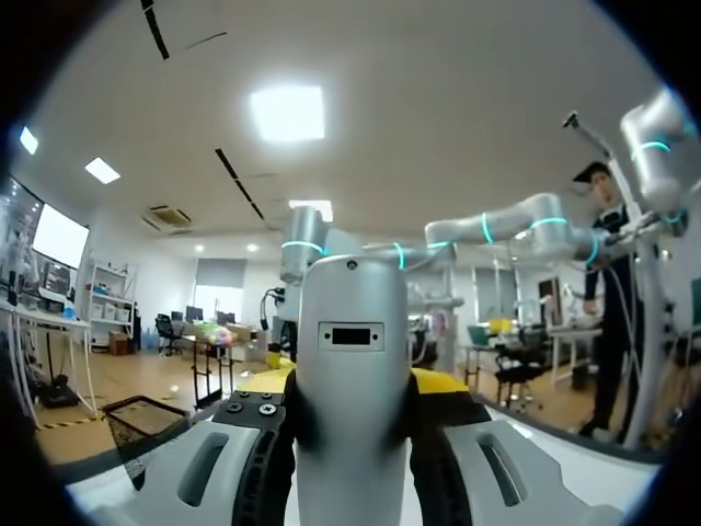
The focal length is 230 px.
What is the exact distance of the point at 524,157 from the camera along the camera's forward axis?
188.2 centimetres

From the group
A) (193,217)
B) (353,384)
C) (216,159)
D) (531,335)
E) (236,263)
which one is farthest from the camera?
(236,263)

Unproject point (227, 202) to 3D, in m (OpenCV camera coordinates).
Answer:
(-1.918, -1.030, 2.973)

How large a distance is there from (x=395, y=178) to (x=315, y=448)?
2863 millimetres

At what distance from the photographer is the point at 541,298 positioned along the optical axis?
3840 millimetres

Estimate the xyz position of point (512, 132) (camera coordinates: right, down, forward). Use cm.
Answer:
(154.2, -137.8, 159.9)

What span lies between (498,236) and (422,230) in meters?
3.49

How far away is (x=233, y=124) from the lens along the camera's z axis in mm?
1638

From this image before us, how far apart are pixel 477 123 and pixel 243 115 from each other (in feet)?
7.03

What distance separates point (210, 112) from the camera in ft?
4.65

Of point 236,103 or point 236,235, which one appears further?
point 236,235

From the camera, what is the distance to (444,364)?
6.672 ft

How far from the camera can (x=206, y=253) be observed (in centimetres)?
487.8

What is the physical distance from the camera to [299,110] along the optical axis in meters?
1.52

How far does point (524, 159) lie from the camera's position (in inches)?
75.44

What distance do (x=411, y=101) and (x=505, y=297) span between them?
4508 mm

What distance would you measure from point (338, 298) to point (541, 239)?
2.120 feet

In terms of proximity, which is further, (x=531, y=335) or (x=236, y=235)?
(x=236, y=235)

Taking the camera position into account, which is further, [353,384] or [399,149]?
[399,149]

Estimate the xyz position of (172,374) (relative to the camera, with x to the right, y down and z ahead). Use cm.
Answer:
(-271.3, 152.2, 237.5)

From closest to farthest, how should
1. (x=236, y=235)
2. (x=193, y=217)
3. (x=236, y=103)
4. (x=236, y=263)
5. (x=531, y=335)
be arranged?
(x=236, y=103) < (x=531, y=335) < (x=193, y=217) < (x=236, y=235) < (x=236, y=263)

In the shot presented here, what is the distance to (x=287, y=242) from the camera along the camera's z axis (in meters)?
0.53

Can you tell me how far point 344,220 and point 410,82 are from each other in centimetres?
255.7
